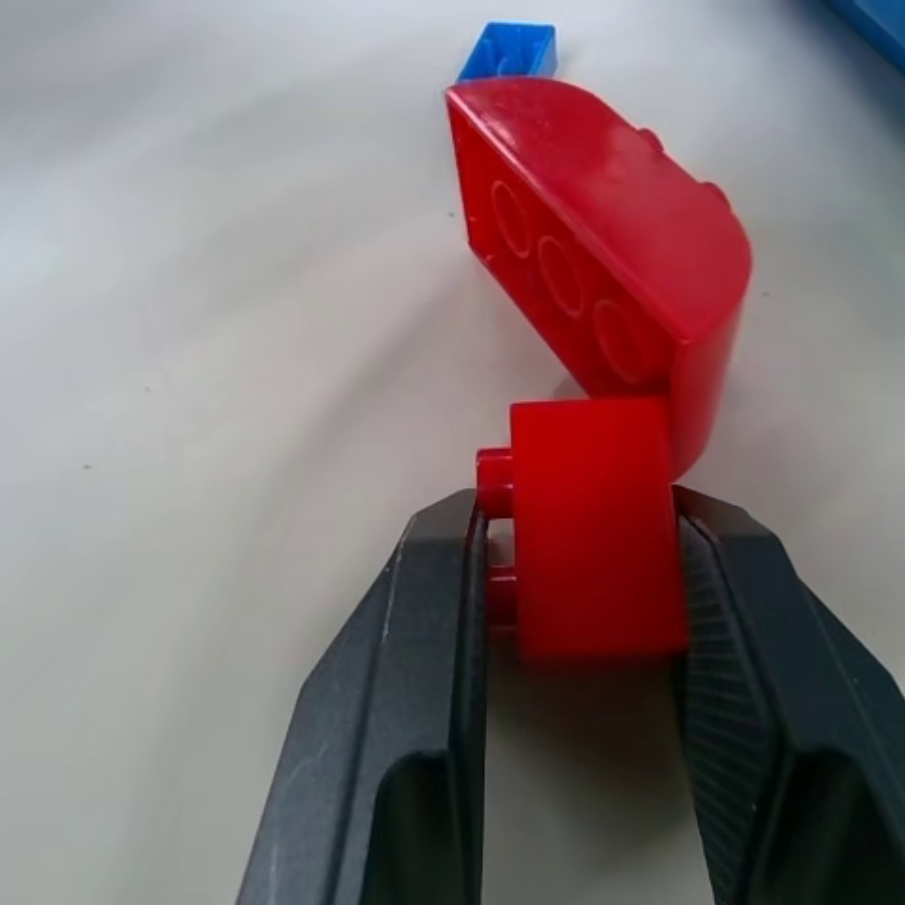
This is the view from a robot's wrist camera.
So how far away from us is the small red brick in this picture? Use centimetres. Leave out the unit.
8.3
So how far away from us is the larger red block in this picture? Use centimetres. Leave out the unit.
9.6
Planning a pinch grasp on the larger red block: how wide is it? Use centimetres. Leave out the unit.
3.5
